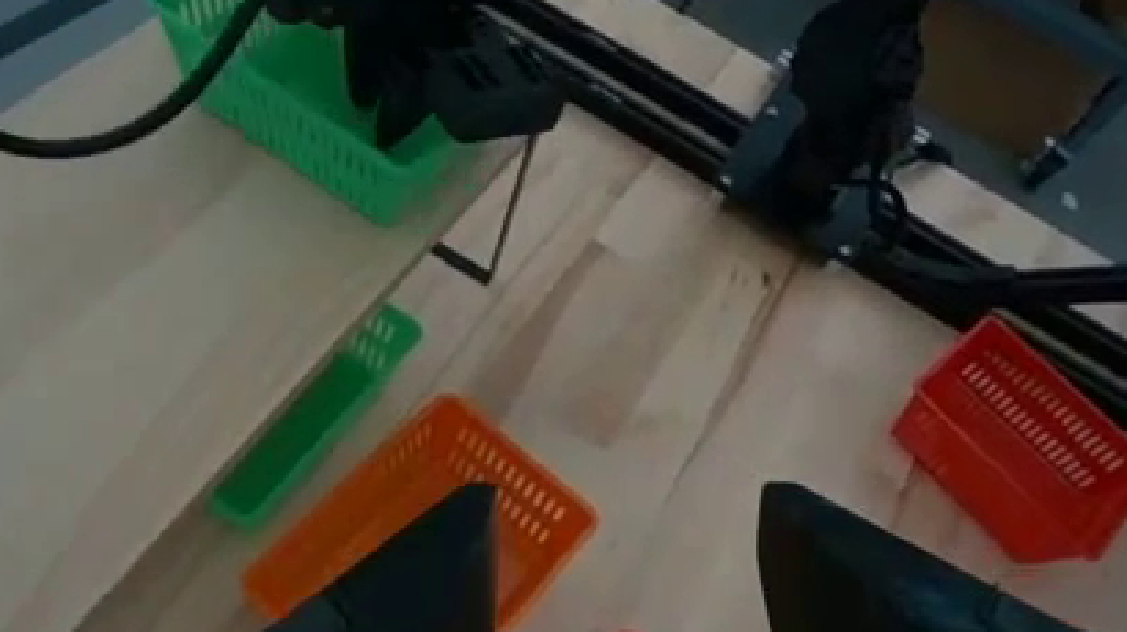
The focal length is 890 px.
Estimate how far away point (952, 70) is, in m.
2.223
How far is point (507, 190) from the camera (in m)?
0.665
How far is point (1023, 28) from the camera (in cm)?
207.8
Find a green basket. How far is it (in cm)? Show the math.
Location: (298, 438)
Edges: (226, 518), (411, 319)
Span in pixels = sqrt((411 - 226)**2 + (518 - 319)**2) = 272 px
Real span ~ 15.1 cm
Depth = focal length * real span / span in pixels = 890 * 15.1 / 272 = 49.4 cm
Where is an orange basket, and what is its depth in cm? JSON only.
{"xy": [446, 452], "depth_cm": 51.1}
